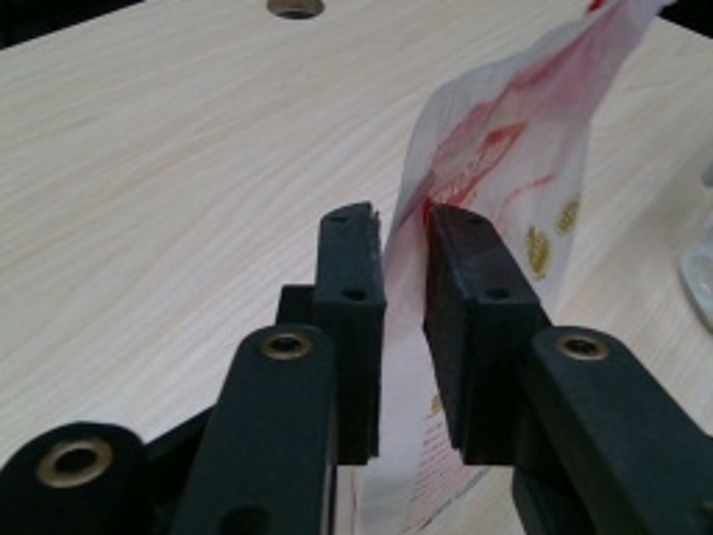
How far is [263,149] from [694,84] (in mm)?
350

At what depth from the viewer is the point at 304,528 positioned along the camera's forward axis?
50 mm

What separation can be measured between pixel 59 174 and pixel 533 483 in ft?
1.137

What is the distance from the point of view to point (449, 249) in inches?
3.86

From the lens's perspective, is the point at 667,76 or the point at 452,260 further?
the point at 667,76

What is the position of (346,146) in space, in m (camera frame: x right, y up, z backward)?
(-0.006, 0.078, -0.390)

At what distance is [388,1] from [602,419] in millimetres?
527

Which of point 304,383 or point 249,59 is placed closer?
point 304,383

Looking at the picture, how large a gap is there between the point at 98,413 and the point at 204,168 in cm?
16.2

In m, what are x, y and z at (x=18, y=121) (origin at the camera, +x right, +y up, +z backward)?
(-0.214, 0.092, -0.380)

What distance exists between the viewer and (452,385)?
9.0 centimetres

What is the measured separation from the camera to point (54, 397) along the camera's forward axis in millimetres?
262

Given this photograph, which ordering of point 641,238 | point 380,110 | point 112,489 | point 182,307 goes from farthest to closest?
point 380,110 → point 641,238 → point 182,307 → point 112,489

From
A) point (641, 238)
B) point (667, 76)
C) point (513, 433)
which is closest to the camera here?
point (513, 433)

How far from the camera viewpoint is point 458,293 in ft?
0.283

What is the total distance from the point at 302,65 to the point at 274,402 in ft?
1.373

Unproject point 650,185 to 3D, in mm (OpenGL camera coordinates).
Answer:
(191, 53, -388)

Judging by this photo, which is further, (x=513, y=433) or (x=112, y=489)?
(x=513, y=433)

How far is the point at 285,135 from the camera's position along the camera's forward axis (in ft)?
1.286

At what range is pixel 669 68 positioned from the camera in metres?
0.490

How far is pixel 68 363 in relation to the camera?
27.3 centimetres

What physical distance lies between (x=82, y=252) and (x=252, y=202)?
3.71 inches

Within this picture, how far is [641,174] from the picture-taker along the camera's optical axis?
0.396 m
